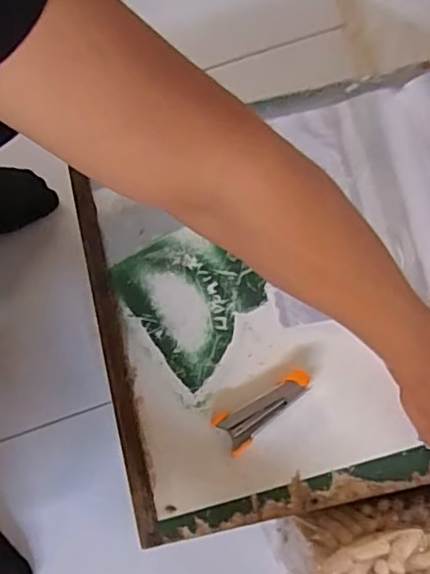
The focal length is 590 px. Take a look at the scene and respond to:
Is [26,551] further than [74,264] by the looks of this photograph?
No

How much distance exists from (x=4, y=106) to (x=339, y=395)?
1.239 feet

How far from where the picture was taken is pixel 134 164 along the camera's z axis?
0.874 feet

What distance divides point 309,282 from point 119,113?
148mm

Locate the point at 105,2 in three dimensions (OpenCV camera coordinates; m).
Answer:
(-0.047, -0.121, 0.256)

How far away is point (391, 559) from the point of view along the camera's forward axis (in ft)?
1.451

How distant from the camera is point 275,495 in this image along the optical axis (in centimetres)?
49.1

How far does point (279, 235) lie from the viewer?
0.305m

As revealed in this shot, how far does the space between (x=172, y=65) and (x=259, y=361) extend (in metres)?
0.308

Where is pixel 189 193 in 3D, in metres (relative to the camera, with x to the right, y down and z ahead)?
(-0.013, -0.045, 0.286)

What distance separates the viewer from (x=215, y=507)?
1.599 ft

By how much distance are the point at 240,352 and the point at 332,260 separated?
22.0 cm

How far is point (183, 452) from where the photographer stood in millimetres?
499

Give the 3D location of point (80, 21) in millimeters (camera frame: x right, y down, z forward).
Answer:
(-54, -106, 238)

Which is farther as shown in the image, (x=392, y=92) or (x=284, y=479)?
(x=392, y=92)

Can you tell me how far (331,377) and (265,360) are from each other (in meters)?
0.059

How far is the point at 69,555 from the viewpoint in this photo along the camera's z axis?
601 millimetres

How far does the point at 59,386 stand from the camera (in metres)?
0.669

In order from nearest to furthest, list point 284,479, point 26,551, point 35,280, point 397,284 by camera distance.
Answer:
1. point 397,284
2. point 284,479
3. point 26,551
4. point 35,280

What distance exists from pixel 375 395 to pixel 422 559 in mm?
133

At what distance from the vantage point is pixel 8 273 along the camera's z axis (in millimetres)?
713

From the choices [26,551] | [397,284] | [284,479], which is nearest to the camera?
[397,284]

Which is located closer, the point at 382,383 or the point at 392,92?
the point at 382,383
